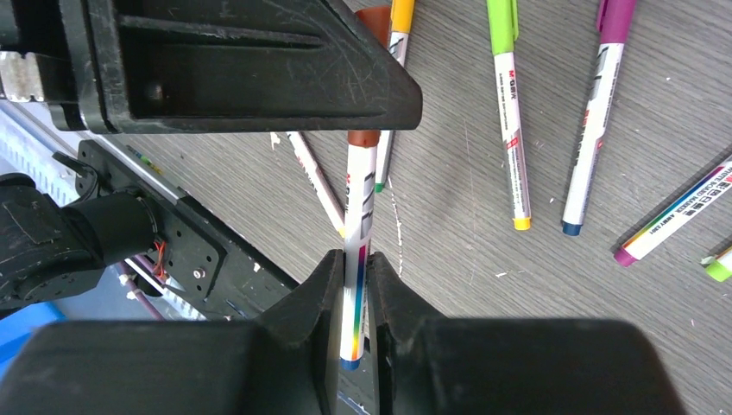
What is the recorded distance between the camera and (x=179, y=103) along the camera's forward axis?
0.322 ft

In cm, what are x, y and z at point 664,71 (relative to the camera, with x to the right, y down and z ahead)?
(14.7, -6.8, 17.9)

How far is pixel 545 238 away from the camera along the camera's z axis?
0.225 meters

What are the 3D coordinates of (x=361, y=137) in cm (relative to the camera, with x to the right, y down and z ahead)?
(0.0, -2.4, 11.9)

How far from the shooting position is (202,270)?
1.167 feet

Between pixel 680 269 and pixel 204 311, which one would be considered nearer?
pixel 680 269

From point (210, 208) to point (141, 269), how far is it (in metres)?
0.141

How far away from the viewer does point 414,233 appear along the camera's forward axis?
0.261 metres

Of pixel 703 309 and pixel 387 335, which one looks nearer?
pixel 387 335

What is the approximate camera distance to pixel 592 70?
19.1 cm

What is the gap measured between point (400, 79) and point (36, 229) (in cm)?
29.2

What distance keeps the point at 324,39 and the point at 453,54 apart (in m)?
0.136

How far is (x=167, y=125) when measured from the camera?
9.0 centimetres

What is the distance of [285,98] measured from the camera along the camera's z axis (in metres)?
0.105

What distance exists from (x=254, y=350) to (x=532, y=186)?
21.5 centimetres

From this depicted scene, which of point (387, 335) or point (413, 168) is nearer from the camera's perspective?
point (387, 335)

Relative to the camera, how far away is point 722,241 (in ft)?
0.620

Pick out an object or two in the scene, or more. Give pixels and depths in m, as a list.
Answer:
- white pen (357, 225): 0.133 m
- brown cap (363, 137): 0.119 m
